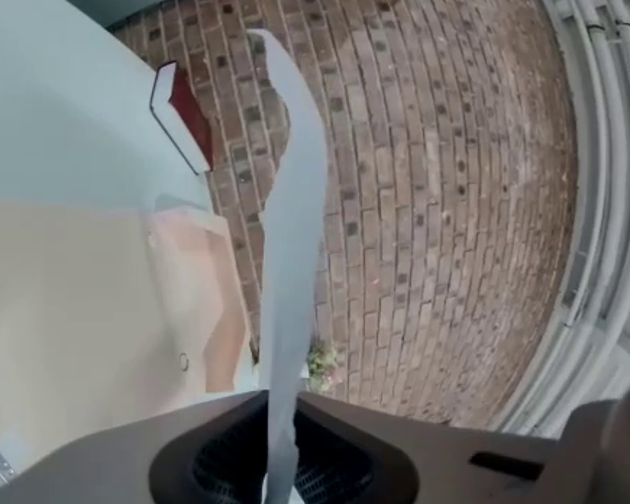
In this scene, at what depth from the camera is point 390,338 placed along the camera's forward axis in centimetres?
91.6

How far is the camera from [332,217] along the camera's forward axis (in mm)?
727

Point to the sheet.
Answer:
(293, 238)

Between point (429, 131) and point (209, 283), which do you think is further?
point (429, 131)

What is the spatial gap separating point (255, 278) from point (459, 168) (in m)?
0.848

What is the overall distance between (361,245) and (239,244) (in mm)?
412

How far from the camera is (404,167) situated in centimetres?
72.5

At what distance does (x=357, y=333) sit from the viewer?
0.876 metres

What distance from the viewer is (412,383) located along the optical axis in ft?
3.431

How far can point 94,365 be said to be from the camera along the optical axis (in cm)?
12.6

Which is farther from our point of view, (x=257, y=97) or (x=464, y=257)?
(x=464, y=257)

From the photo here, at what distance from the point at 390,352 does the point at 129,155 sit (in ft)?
3.662

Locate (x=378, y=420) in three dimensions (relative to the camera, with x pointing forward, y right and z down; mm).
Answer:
(68, 26, 62)

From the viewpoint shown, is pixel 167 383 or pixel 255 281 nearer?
pixel 167 383

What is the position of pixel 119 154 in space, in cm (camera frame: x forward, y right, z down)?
(22.8, -26.3, -15.0)

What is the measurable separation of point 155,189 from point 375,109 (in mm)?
670

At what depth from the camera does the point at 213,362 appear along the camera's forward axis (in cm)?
37.6

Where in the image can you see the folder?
(44, 316)

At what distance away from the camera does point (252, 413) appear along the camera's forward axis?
0.073m
